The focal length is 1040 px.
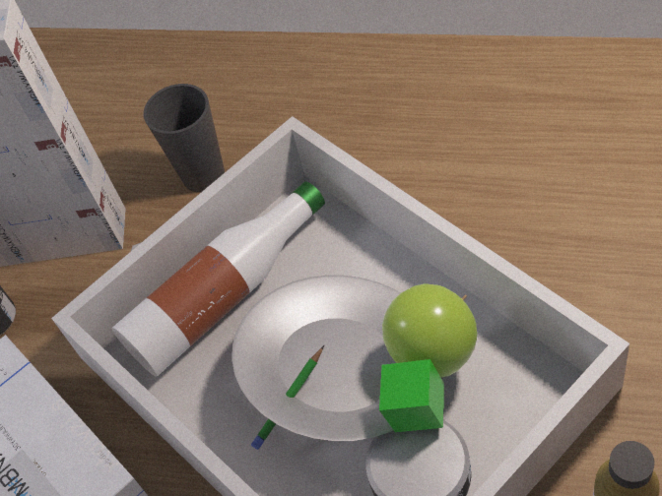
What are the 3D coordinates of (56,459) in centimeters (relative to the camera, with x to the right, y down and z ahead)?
(-22.0, 17.0, 84.2)

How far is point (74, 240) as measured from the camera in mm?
1042

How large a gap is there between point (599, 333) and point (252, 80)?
52.0 cm

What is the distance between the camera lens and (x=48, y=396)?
877 mm

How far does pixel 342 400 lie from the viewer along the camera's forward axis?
0.889 metres

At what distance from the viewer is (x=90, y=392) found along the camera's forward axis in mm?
969

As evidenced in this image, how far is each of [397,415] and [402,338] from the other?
0.208 ft

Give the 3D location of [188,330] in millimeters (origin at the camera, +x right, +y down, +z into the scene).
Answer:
(-128, 74, 939)

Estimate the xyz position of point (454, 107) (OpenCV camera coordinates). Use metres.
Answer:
(0.131, -0.149, 1.099)

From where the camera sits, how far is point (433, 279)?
97.7 cm

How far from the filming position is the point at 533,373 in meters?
0.905

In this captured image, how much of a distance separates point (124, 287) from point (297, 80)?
334mm

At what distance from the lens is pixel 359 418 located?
0.869m

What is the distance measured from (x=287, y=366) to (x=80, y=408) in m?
0.202

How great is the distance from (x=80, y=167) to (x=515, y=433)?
0.459 metres

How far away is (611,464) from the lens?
2.311 feet

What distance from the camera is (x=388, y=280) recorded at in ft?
3.227

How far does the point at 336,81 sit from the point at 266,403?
0.426 metres
